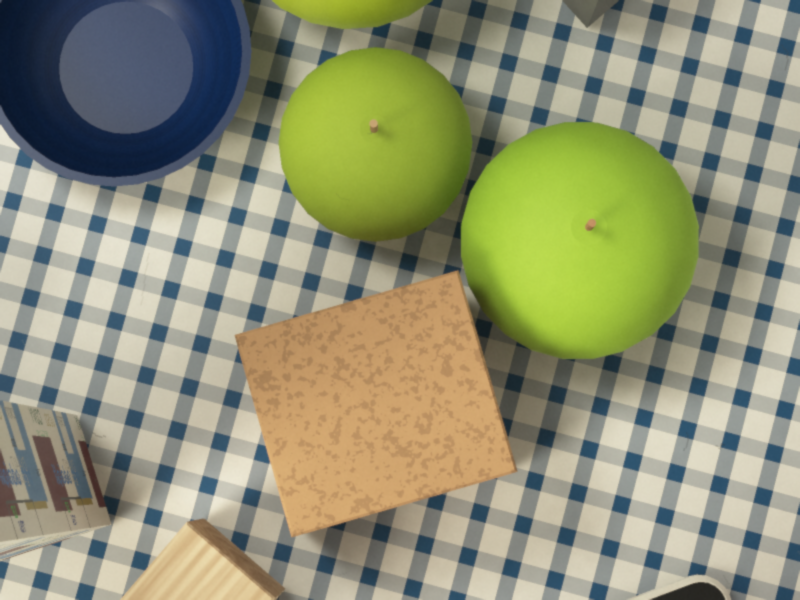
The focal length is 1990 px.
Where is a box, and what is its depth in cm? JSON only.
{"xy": [375, 403], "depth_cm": 60.7}
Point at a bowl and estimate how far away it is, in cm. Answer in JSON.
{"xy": [120, 83], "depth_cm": 68.0}
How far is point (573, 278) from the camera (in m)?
0.609
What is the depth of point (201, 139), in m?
0.658
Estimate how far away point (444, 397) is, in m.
0.607
